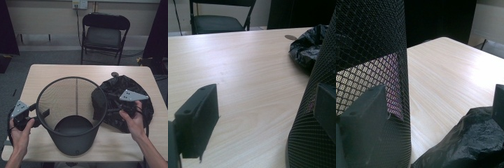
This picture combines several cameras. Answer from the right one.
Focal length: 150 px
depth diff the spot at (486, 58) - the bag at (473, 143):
0.322 m
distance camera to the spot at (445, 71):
0.449 m
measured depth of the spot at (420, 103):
0.350 m
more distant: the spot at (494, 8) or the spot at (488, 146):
the spot at (494, 8)
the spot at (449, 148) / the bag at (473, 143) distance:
0.029 m
